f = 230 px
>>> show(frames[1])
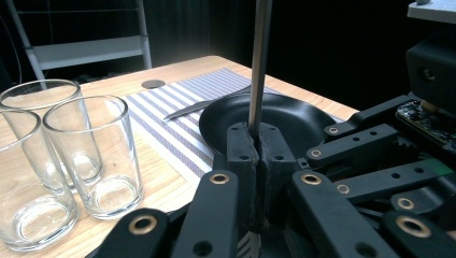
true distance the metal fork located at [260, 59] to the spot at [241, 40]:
152.5 cm
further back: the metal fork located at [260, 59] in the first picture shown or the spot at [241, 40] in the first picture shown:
The spot at [241, 40] in the first picture shown
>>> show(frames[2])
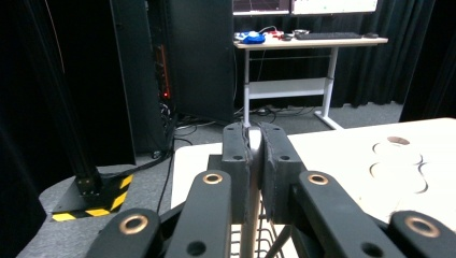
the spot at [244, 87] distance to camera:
190.2 cm
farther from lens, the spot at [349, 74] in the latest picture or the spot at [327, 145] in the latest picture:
The spot at [349, 74] in the latest picture
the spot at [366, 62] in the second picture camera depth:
222.0 cm
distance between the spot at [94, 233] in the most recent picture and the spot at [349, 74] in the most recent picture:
240.5 cm
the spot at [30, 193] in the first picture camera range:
17.6 cm
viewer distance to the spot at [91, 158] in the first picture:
18.5 cm
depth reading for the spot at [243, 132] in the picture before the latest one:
10.4 cm
